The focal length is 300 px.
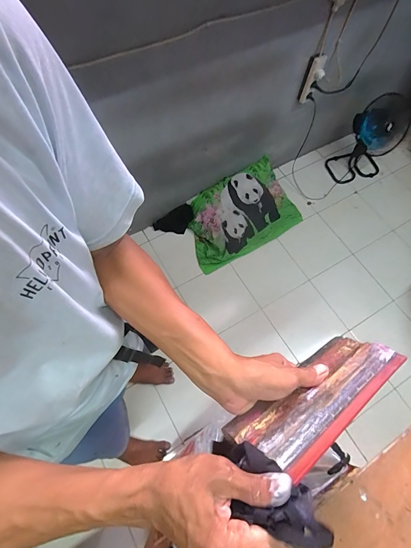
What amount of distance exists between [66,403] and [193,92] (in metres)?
0.948

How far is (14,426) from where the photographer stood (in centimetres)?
31.1

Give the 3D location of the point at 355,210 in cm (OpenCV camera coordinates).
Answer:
(81.5, -34.3, 161.5)

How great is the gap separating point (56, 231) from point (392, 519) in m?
0.614

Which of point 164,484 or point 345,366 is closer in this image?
point 164,484

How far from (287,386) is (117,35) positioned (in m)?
0.979

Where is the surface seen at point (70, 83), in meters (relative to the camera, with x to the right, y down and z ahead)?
(-0.108, -0.152, 0.238)

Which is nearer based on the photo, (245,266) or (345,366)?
(345,366)

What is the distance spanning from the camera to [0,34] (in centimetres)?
17.4

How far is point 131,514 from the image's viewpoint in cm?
25.7

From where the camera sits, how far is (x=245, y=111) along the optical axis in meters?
1.272

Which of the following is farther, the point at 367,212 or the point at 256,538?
the point at 367,212

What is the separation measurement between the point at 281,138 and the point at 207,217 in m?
0.613

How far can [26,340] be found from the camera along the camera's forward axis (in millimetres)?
270

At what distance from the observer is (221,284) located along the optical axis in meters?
1.453

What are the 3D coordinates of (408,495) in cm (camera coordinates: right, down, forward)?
(31.8, 34.7, 46.6)

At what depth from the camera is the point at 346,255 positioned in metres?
1.493

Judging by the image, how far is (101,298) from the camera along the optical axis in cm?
37.9

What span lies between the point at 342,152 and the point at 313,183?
0.849ft

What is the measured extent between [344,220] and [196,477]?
1.594m

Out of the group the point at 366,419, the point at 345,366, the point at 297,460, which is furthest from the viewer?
the point at 366,419

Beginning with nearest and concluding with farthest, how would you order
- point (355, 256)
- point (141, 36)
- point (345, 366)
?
point (345, 366)
point (141, 36)
point (355, 256)

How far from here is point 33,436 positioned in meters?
0.337
